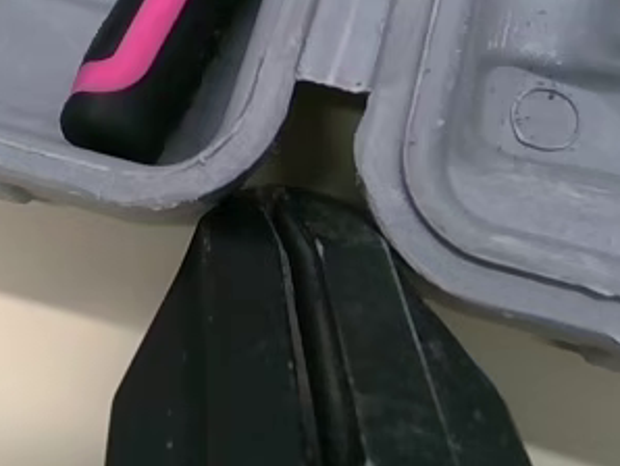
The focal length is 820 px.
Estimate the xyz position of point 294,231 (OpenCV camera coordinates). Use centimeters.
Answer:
(-0.2, 0.0, 7.9)

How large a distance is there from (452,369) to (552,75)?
0.043 metres

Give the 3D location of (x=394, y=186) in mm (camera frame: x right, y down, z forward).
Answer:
(8, -5, 79)

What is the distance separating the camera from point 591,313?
0.077m

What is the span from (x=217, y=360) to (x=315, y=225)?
0.021 metres

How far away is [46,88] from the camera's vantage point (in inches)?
3.86

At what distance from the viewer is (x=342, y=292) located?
0.071 metres

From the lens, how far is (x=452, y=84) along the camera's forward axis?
0.271ft

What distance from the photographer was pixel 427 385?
0.065 meters

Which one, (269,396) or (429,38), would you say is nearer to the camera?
(269,396)

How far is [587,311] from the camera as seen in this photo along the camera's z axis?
77 millimetres

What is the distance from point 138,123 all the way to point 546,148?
45mm

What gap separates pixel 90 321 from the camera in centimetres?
9.9

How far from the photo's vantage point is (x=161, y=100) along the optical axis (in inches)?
3.40

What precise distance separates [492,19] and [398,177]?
2.9 cm

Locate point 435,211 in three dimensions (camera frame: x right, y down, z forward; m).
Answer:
(0.011, -0.002, 0.078)

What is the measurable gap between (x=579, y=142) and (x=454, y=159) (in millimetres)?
18

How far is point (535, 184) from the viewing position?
86mm
